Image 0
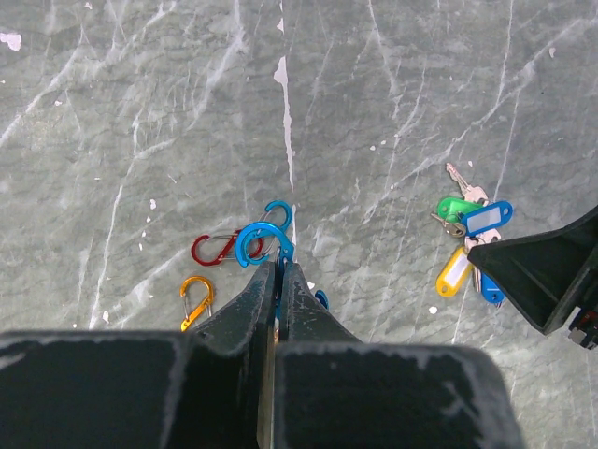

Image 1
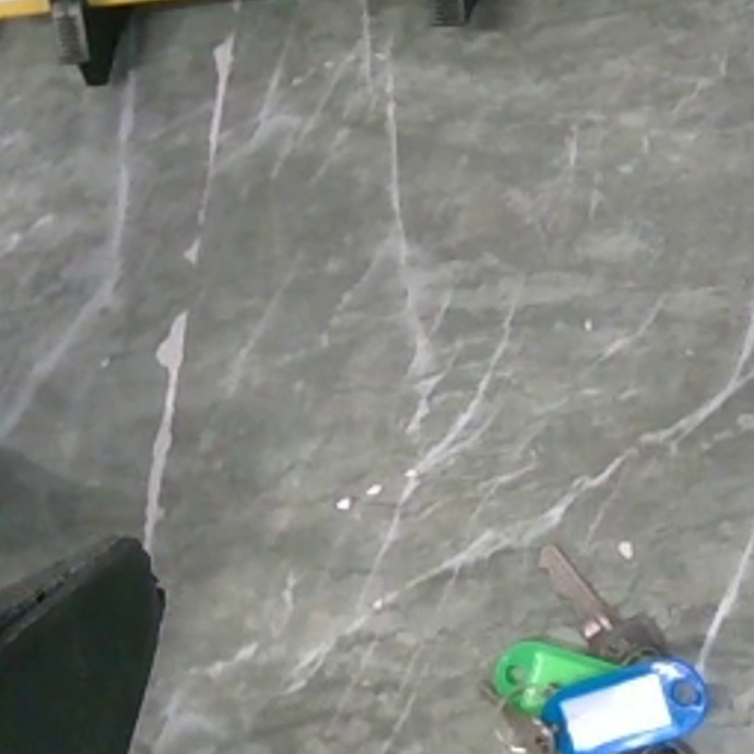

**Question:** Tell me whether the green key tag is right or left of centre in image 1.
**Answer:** right

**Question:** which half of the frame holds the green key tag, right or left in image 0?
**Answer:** right

